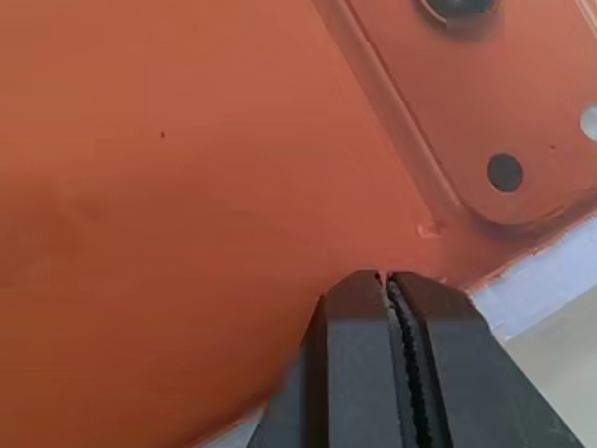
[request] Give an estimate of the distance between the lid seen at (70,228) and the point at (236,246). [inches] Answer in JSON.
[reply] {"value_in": 0.8}
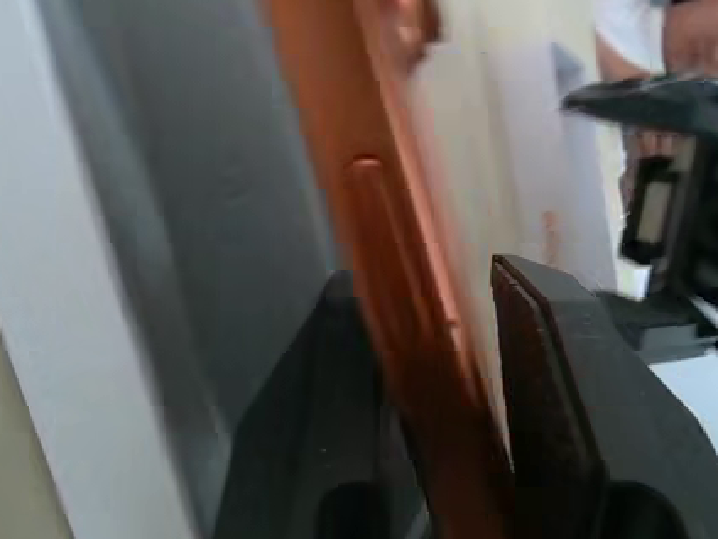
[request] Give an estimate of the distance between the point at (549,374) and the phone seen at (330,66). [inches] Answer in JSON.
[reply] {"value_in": 1.5}
